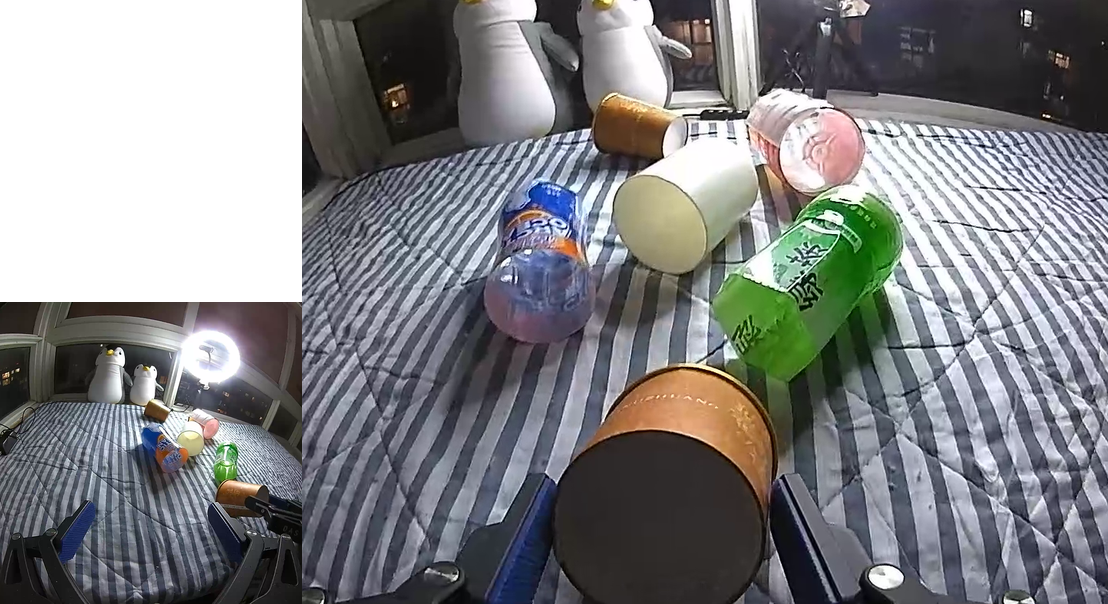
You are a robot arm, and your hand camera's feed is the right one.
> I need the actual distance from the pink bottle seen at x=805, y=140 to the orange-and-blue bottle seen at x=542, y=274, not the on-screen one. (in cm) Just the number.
24.6
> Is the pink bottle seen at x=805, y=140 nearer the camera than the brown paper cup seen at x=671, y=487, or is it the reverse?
brown paper cup
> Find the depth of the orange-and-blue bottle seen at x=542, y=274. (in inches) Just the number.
10.4
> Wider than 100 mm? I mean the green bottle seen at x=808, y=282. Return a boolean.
False
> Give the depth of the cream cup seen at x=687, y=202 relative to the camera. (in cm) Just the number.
28.5
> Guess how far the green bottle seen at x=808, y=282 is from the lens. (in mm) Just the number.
214
